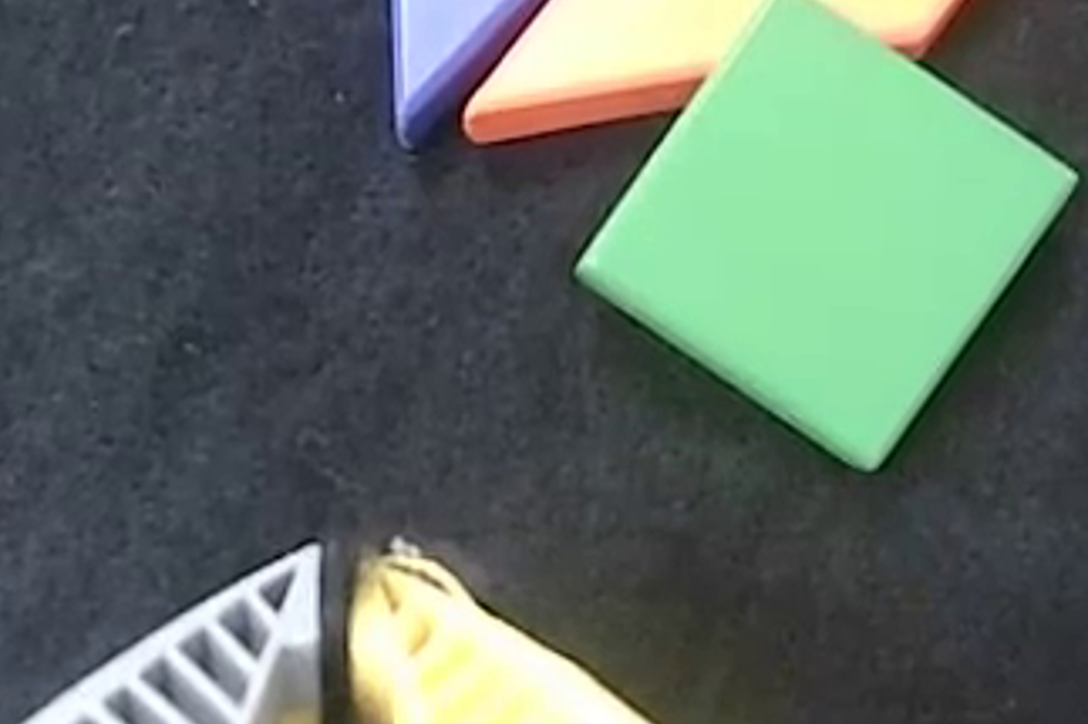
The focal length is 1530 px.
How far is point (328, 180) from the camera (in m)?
0.166
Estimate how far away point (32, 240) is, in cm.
16.8
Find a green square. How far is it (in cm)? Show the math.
Pixel: (833, 213)
Edge pixels: (724, 375), (928, 74)
Apparent size = √((928 − 724)² + (375 − 74)²) = 364 px
Real size ≈ 3.5 cm
Distance = focal length × real size / apparent size = 1530 × 3.5 / 364 = 14.7 cm
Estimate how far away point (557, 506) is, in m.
0.156
